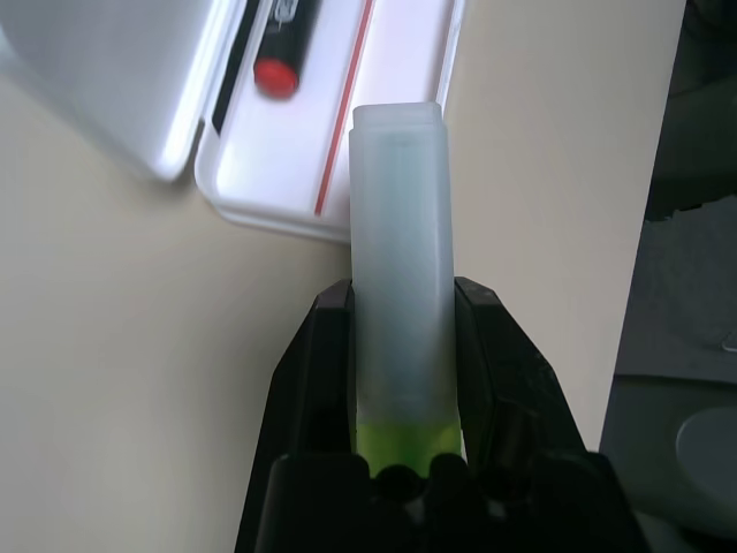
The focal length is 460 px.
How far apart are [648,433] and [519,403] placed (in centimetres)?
28.3

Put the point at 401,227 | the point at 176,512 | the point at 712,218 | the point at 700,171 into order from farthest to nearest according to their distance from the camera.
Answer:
1. the point at 712,218
2. the point at 700,171
3. the point at 176,512
4. the point at 401,227

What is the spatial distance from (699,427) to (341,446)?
301mm

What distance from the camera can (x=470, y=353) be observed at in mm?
93

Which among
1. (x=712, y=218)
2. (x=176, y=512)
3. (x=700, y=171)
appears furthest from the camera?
(x=712, y=218)

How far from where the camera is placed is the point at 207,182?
177 mm

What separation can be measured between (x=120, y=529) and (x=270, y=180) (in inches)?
5.37

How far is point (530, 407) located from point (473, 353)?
1.8 cm

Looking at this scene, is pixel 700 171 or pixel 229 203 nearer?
pixel 229 203

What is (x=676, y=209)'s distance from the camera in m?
0.379

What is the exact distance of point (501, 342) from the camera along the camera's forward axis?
0.291 ft

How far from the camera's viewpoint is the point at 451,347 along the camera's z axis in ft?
0.346

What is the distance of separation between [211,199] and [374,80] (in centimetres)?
8.4

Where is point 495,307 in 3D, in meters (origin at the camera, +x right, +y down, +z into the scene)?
(0.028, 0.006, 0.098)

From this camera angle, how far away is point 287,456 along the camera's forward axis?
0.208 feet

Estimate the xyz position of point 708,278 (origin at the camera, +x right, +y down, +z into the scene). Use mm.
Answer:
(736, -2, 971)

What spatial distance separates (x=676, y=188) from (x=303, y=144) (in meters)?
0.319

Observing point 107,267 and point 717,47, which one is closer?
point 107,267

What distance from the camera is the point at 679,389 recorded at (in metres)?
0.299

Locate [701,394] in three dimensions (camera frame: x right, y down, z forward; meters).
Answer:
(0.213, 0.074, 0.287)

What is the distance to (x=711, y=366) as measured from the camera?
0.927m

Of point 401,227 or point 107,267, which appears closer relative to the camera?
point 401,227

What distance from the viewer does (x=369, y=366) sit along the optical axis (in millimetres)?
105
